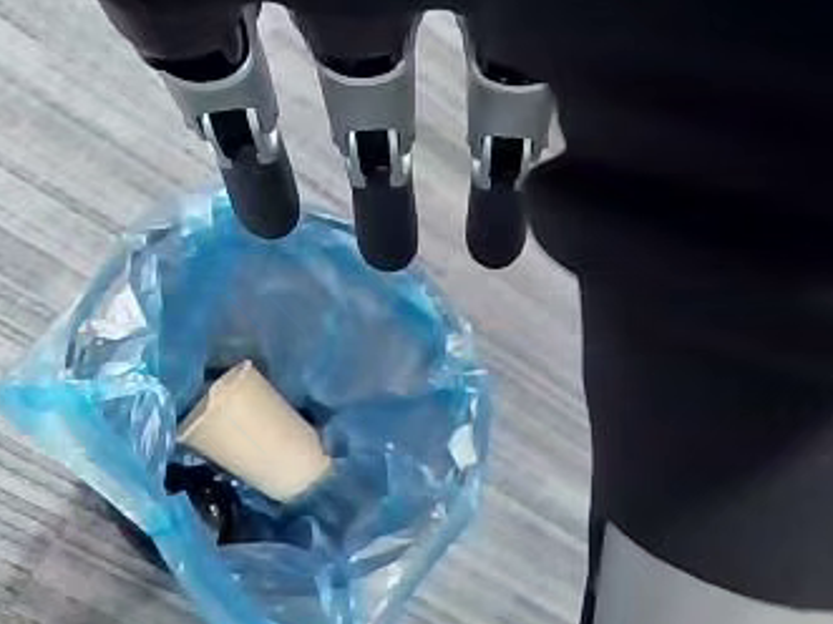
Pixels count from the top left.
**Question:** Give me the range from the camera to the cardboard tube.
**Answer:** 51 cm

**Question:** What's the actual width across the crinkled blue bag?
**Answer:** 28 cm

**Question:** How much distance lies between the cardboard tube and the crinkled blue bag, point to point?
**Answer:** 13 cm

